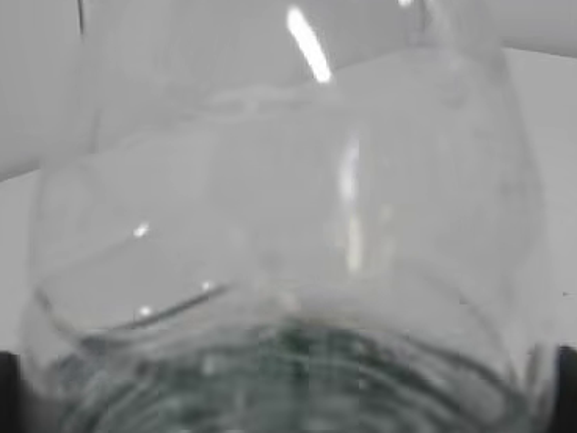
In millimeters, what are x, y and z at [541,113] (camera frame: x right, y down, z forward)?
(156, -64, 482)

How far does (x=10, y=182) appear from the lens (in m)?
0.367

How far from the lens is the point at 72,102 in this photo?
0.387 m

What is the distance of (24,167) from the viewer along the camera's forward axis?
0.391 m

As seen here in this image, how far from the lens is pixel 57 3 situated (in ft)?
1.234

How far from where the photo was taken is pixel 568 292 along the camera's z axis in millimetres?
290

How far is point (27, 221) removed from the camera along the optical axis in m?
0.330

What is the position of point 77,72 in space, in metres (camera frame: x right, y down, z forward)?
(-0.110, -0.075, 0.397)

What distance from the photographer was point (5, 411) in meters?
0.110

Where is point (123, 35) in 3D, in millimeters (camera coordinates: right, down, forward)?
(-88, -96, 402)

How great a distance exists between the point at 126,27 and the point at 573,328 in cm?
26.7

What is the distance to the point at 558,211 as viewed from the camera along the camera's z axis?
0.355 meters

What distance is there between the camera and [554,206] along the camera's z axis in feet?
1.182
